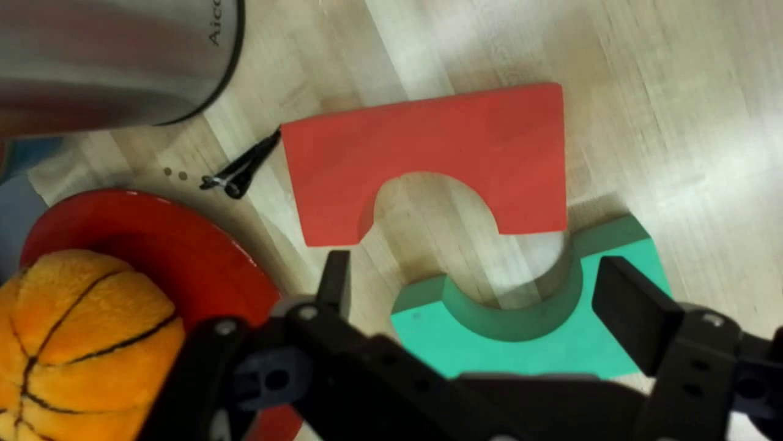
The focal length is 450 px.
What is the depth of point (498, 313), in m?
0.291
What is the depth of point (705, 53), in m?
0.226
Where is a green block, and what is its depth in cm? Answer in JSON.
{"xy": [520, 353], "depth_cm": 26.3}
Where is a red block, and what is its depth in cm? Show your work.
Position in the image: (428, 140)
Edges: (291, 182), (564, 156)
Size in the image = √((564 − 291)² + (182 − 156)²) = 274 px
Actual size ≈ 15.1 cm
Distance from the camera = focal length × actual size ÷ size in the image = 450 × 15.1 ÷ 274 = 24.8 cm
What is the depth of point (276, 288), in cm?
31.1
